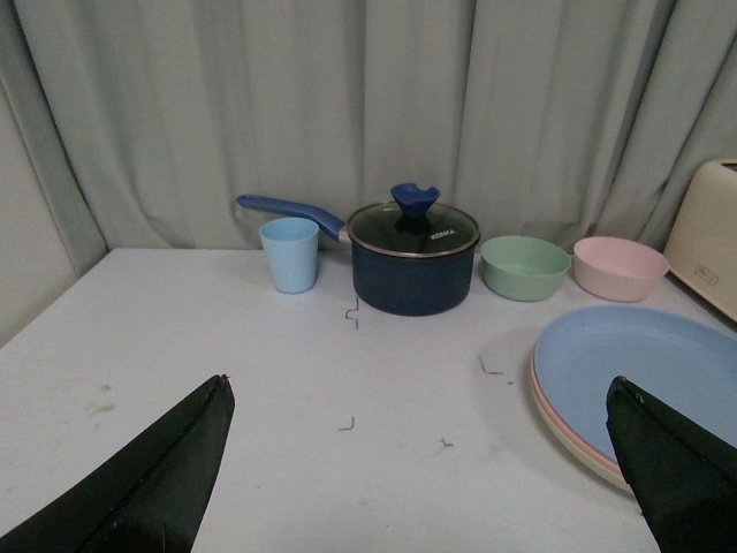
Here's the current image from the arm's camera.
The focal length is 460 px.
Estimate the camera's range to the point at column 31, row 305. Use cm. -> I'd estimate 58.3 centimetres.
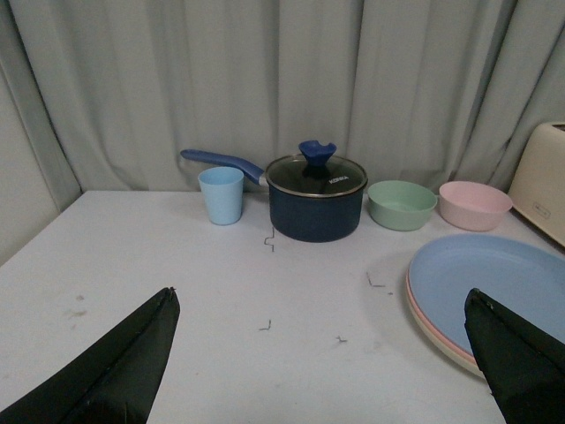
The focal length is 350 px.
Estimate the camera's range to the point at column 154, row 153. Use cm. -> I'd estimate 65.8 centimetres.
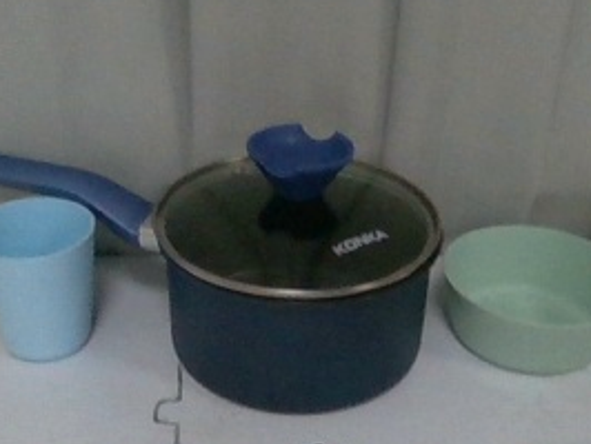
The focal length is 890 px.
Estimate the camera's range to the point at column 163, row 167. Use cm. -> I'd estimate 59.7 centimetres.
